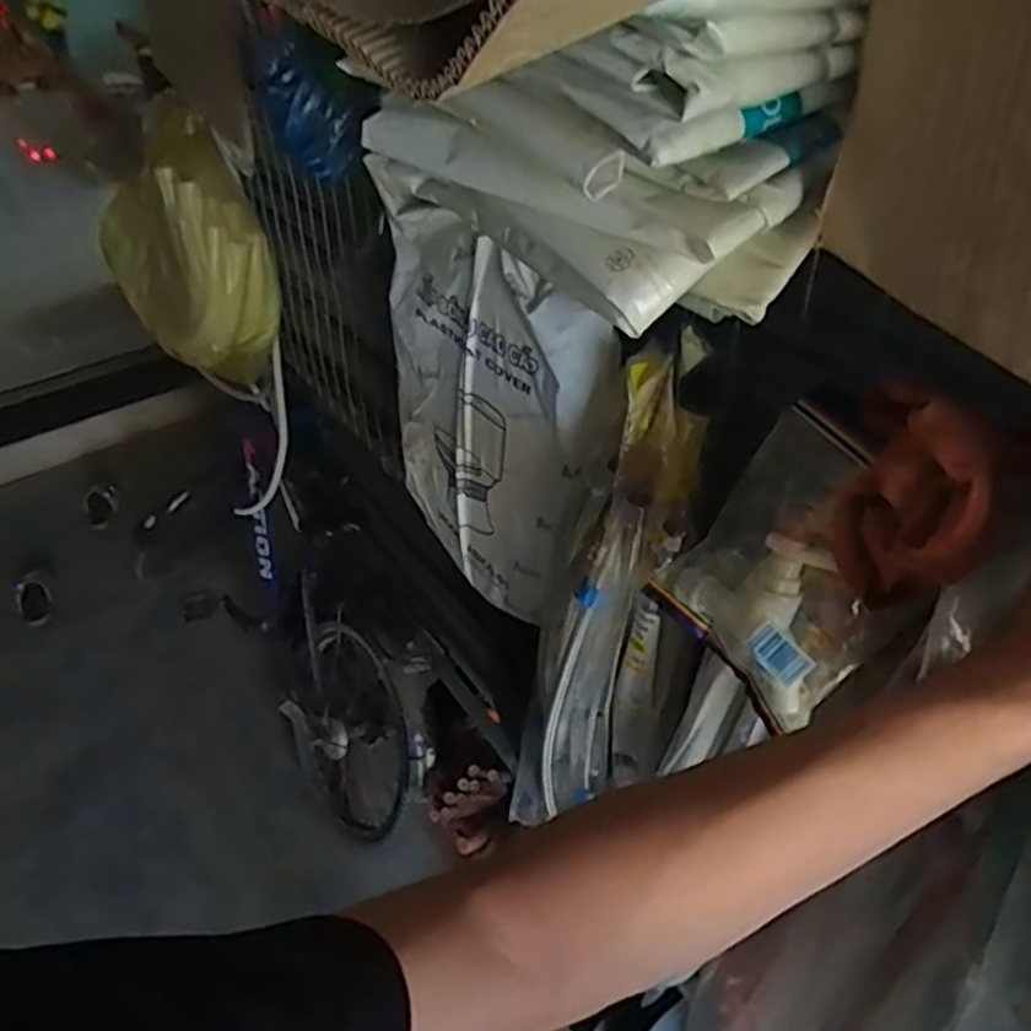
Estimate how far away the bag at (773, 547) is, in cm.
48.8
